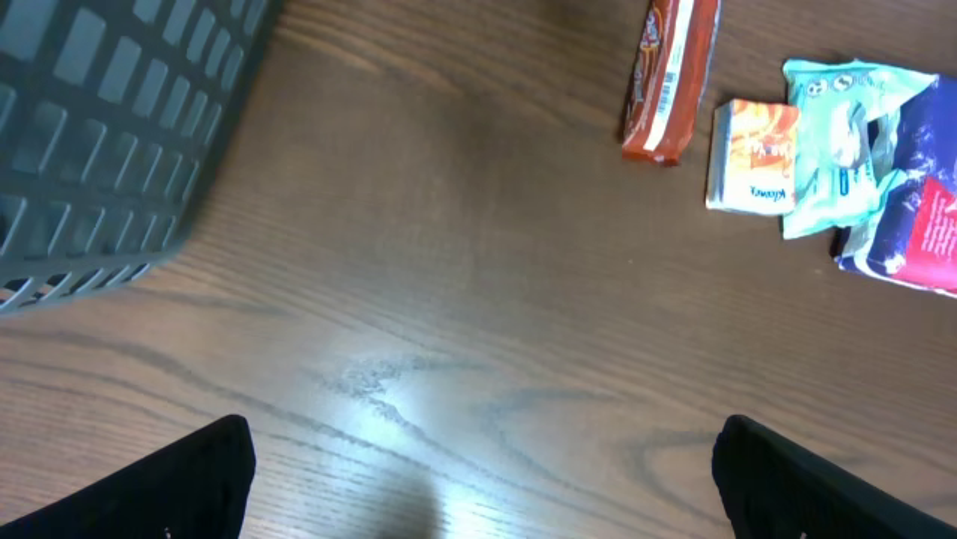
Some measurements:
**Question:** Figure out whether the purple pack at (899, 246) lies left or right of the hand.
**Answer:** Going by the photo, right.

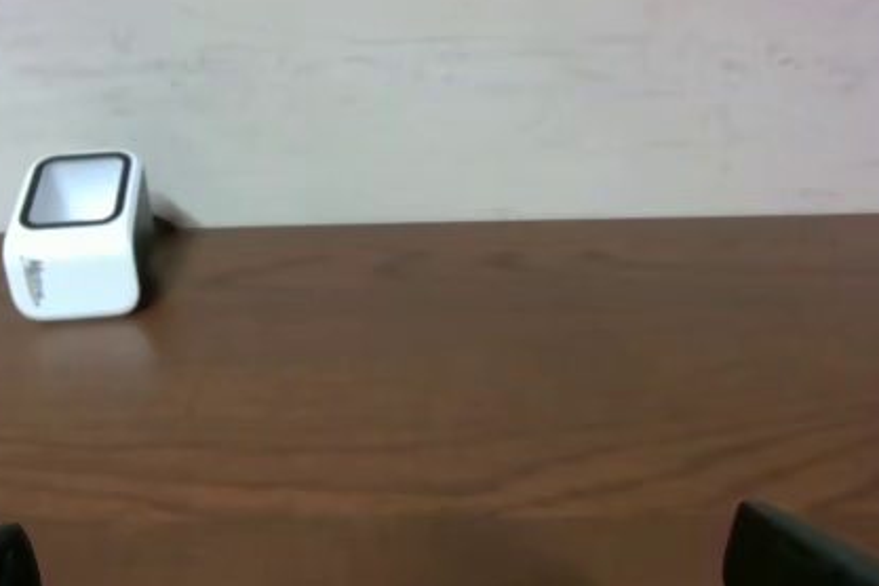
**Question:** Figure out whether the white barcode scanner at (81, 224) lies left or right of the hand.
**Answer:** Going by the photo, left.

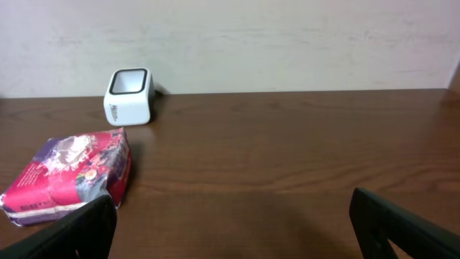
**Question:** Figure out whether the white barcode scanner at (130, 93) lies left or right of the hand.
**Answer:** Going by the photo, left.

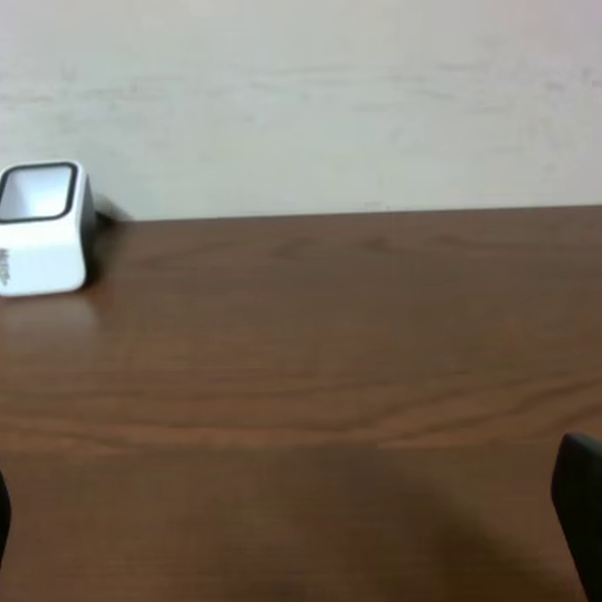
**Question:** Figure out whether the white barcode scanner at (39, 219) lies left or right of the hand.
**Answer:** Going by the photo, left.

